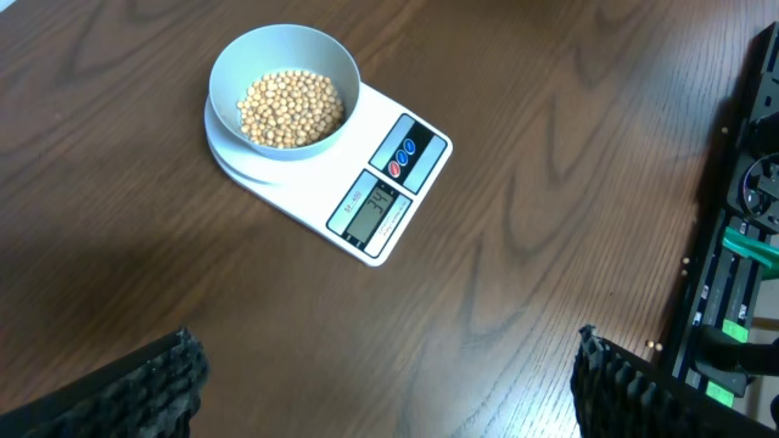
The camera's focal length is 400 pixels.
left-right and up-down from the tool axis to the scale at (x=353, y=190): Left by 0.036 meters; down by 0.064 meters.
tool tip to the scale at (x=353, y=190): 0.278 meters.
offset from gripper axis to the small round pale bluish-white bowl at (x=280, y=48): Left by 0.100 meters; up by 0.055 meters.
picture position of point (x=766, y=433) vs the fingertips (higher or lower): Lower.
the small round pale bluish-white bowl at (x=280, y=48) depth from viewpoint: 0.348 meters.
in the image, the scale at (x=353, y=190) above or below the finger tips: Above.
